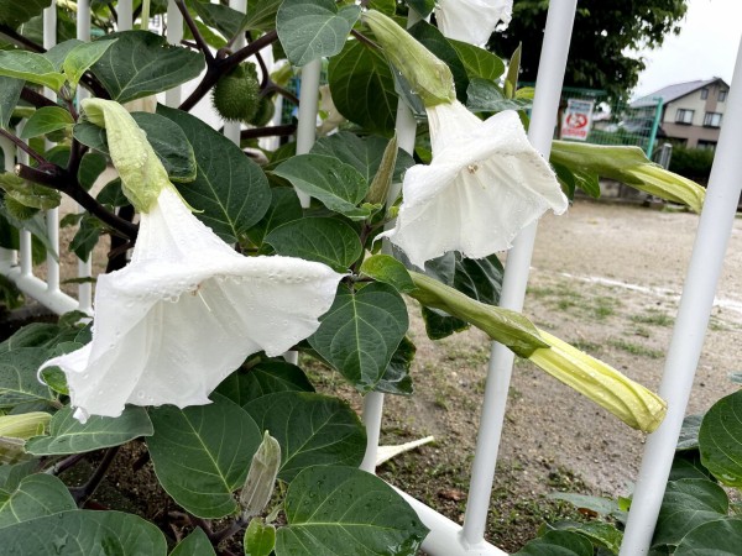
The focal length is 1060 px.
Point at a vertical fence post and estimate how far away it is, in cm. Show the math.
Position in the image: (395, 189)
Opposite edges: (369, 471), (413, 11)
Size in the image = √((413 − 369)² + (471 − 11)²) = 462 px
Real size ≈ 28.7 cm
Distance from the camera = focal length × real size / size in the image = 1060 × 28.7 / 462 = 65.8 cm
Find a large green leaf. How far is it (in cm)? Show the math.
Position in the image: (221, 181)
Opposite edges: (179, 110), (247, 229)
Size in the image = √((247 − 179)² + (229 − 110)²) = 137 px
Real size ≈ 7.3 cm
Distance from the camera = focal length × real size / size in the image = 1060 × 7.3 / 137 = 56.5 cm
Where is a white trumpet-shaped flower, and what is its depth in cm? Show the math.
Position in the image: (188, 314)
Opposite edges: (45, 366), (322, 265)
Size in the image = √((322 − 45)² + (366 − 265)²) = 295 px
Real size ≈ 12.7 cm
Distance from the camera = focal length × real size / size in the image = 1060 × 12.7 / 295 = 45.6 cm
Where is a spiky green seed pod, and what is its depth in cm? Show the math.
Position in the image: (238, 94)
Opposite edges: (229, 120), (247, 62)
Size in the image = √((247 − 229)² + (120 − 62)²) = 61 px
Real size ≈ 3.7 cm
Distance from the camera = focal length × real size / size in the image = 1060 × 3.7 / 61 = 64.3 cm
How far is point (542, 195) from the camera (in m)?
0.52
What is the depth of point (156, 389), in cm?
46.8
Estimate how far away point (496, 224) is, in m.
0.53
